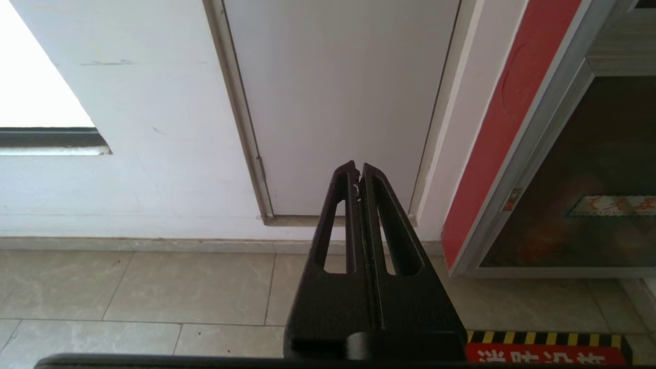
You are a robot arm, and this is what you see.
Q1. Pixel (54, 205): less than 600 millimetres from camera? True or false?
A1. false

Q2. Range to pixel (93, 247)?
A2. 1309 millimetres

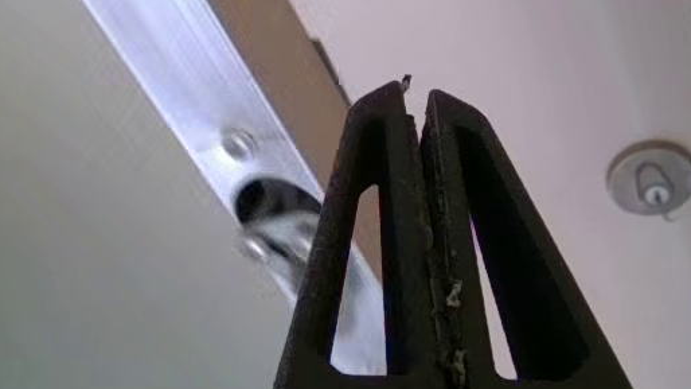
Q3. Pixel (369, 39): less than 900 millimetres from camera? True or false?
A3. true

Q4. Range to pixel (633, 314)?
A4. 606 millimetres

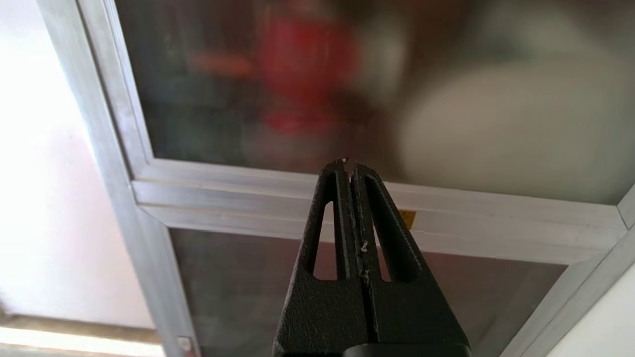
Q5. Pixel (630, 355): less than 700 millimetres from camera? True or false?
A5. true

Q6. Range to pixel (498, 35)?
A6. 326 millimetres

